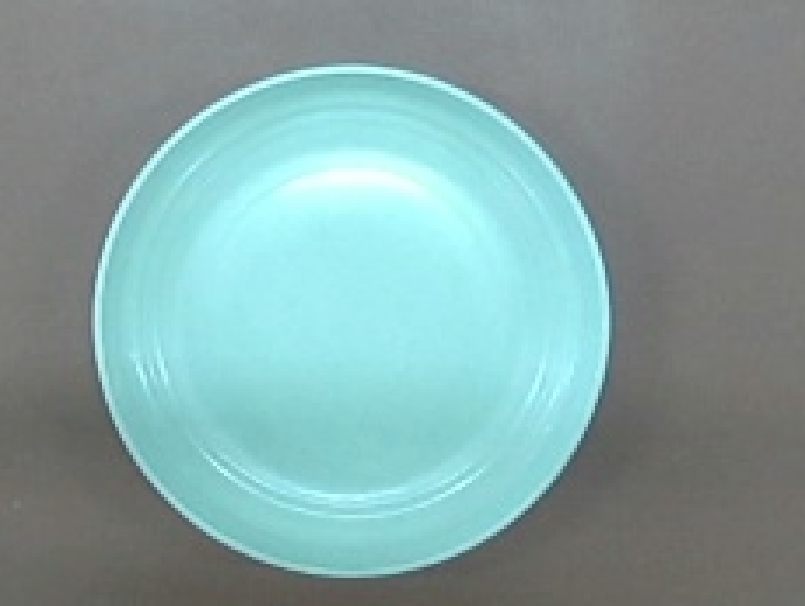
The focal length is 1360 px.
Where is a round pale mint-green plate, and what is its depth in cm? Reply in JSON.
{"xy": [348, 278], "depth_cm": 53.9}
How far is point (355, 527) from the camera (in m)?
0.538
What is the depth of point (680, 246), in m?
0.542
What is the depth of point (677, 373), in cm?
54.7
